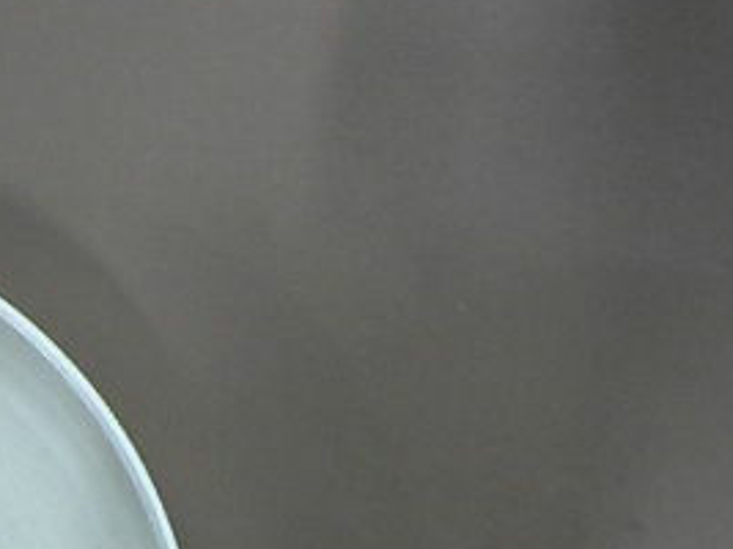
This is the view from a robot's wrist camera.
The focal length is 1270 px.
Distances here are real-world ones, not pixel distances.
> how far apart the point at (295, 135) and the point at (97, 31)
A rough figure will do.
54 mm
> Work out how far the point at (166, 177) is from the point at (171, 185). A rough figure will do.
2 mm
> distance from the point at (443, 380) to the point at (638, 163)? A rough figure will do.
67 mm
